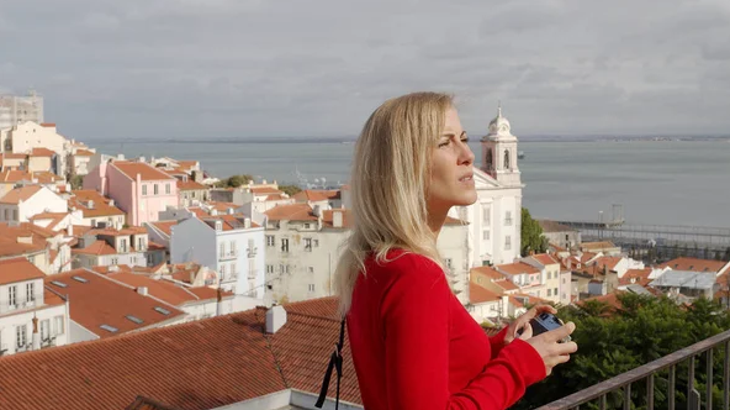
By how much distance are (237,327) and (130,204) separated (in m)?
36.5

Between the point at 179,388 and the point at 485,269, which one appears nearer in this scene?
the point at 179,388

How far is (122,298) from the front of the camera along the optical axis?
20225 mm

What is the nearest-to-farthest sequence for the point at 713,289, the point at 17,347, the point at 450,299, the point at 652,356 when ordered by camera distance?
the point at 450,299, the point at 652,356, the point at 17,347, the point at 713,289

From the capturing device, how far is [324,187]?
7413 cm

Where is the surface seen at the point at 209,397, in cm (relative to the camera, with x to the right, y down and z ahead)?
(-191, 235, 1091)

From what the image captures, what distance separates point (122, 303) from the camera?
19.9m

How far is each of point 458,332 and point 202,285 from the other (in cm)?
2551

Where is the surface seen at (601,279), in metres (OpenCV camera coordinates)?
(9.55, 3.02, 35.95)

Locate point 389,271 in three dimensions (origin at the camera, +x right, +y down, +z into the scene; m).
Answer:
(0.05, 0.13, 1.70)

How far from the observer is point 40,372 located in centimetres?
1068

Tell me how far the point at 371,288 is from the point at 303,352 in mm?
10609

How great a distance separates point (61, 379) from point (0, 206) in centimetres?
3330

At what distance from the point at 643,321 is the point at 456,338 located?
9.69 m

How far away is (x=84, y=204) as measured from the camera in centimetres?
4449

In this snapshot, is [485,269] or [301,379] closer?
[301,379]

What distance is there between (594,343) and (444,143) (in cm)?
932

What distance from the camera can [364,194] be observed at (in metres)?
1.83

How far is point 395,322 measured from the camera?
64.5 inches

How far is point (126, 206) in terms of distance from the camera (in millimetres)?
47955

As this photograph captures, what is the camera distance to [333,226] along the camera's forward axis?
3306cm

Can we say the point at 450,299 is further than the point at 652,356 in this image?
No

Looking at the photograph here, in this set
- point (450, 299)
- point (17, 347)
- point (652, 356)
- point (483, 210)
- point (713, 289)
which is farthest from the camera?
point (483, 210)
